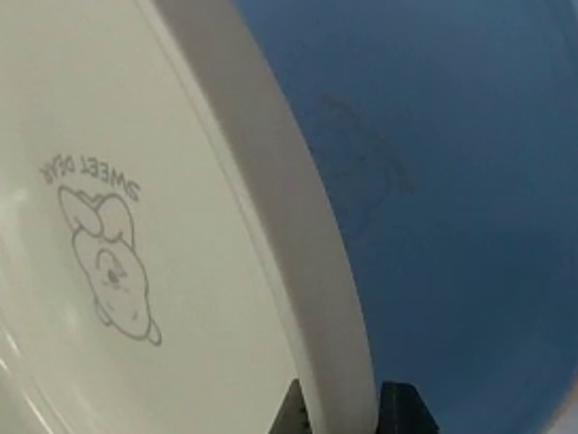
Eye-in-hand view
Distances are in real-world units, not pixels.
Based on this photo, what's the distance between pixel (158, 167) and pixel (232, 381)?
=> They're about 4.5 cm apart.
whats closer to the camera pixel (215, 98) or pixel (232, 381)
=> Going with pixel (215, 98).
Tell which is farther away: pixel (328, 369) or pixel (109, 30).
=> Pixel (109, 30), it's more distant.
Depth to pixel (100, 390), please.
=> Maybe 21.5 cm.
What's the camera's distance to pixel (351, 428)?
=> Estimated at 11.1 cm.
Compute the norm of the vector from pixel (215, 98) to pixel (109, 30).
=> It's about 6.4 cm.
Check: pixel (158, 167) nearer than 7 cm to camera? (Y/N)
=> N
